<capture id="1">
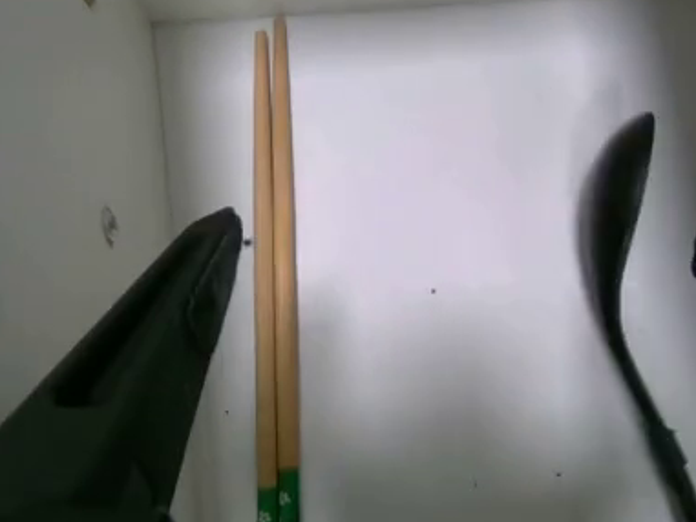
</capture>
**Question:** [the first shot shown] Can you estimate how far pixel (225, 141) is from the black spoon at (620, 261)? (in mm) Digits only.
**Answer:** 148

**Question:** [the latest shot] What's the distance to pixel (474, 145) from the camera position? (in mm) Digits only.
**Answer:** 211

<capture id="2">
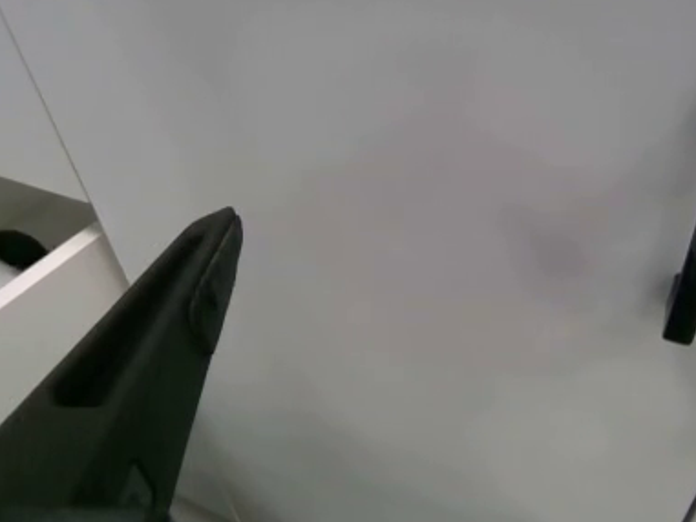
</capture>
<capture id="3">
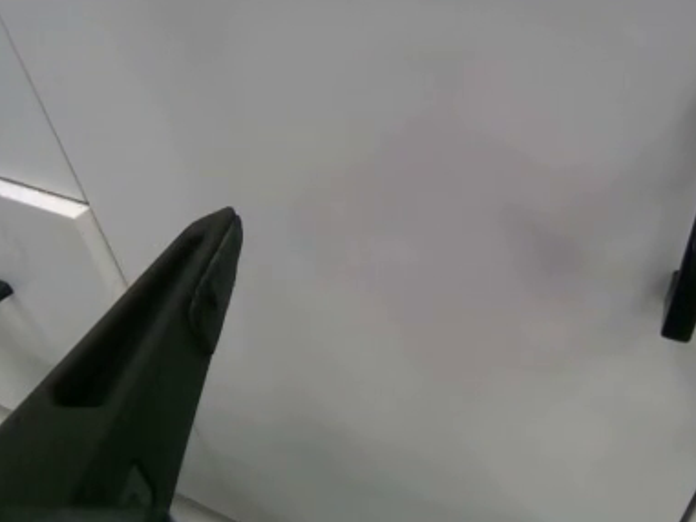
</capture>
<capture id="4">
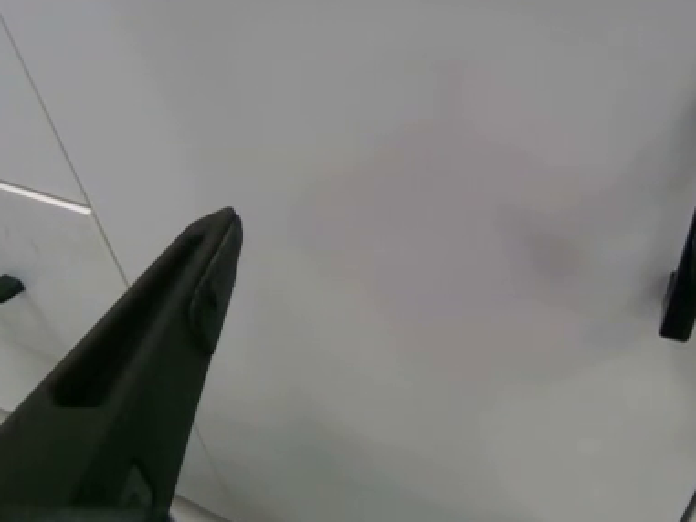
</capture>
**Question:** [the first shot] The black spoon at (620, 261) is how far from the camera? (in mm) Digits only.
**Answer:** 198

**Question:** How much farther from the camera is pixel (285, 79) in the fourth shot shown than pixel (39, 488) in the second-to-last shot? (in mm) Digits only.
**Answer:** 193

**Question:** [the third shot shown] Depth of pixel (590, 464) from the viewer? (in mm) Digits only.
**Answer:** 304

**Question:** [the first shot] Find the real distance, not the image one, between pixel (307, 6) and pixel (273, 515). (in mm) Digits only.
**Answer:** 181

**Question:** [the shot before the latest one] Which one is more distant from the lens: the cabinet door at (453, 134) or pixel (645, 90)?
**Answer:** cabinet door at (453, 134)

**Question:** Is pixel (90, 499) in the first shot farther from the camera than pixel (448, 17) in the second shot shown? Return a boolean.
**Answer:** false

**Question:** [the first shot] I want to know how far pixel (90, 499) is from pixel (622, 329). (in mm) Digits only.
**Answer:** 178

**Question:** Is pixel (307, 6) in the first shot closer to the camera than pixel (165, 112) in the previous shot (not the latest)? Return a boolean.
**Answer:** true

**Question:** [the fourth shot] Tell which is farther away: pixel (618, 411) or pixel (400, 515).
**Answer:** pixel (400, 515)

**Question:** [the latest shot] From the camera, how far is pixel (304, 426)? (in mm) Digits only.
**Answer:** 458

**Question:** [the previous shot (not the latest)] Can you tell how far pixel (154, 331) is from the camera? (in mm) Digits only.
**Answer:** 91

